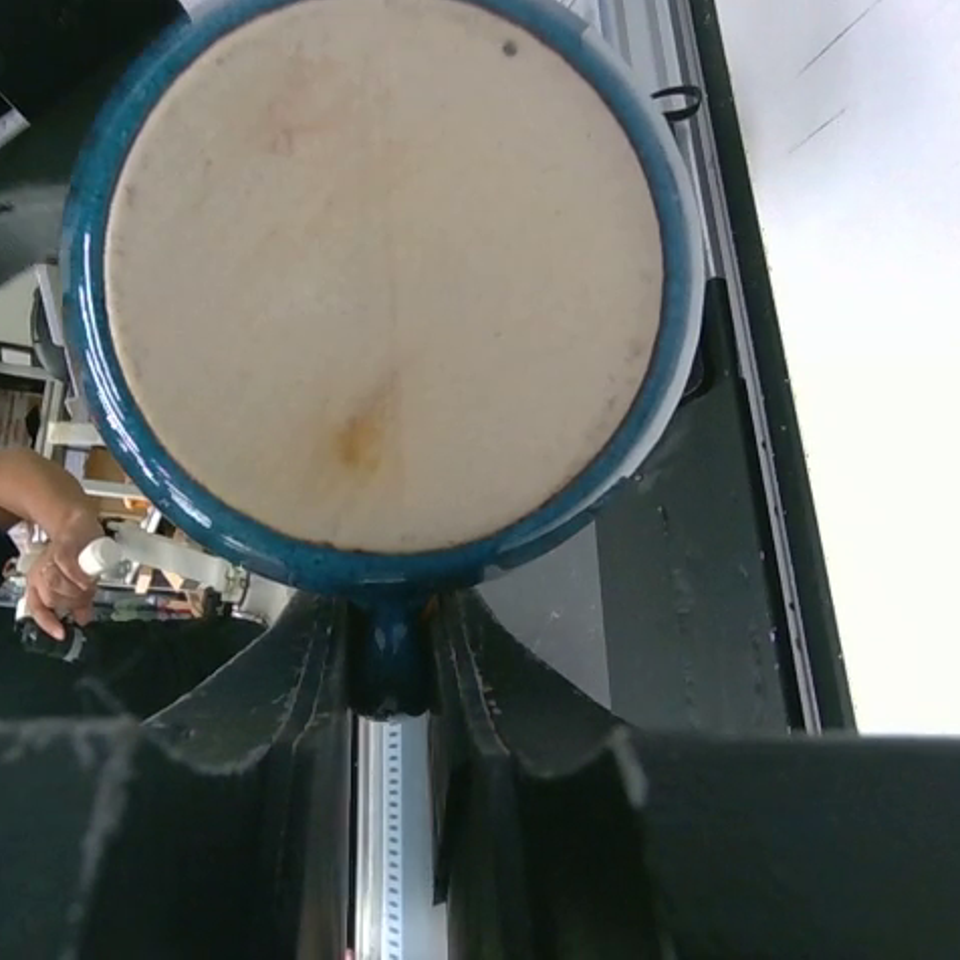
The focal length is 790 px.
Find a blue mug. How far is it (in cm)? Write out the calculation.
Position in the image: (327, 184)
Edge pixels: (162, 508), (602, 45)
Span in the image = √((602 − 162)² + (508 − 45)²) = 639 px
Actual span ≈ 8.2 cm
Distance from the camera = focal length × actual span ÷ span in the image = 790 × 8.2 ÷ 639 = 10.1 cm
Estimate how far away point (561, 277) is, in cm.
9.9
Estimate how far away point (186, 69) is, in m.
0.097
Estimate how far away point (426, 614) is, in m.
0.116
